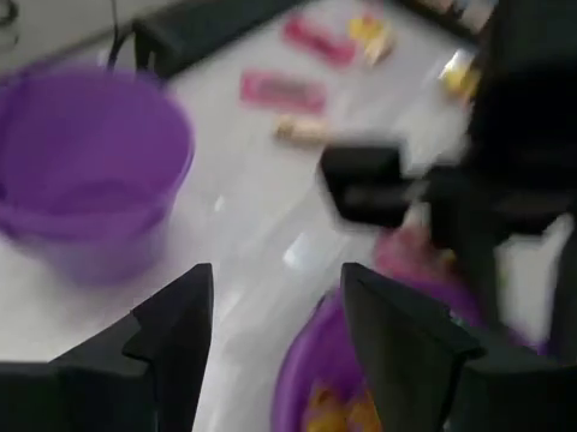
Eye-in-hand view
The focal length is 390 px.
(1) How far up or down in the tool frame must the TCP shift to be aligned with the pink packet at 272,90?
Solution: Shift 0.042 m up.
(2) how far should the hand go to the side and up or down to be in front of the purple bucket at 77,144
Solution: Roughly 0.150 m left and 0.004 m up.
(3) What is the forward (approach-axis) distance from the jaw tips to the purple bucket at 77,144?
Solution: Still 0.232 m.
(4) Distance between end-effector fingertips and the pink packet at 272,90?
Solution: It's 0.423 m.
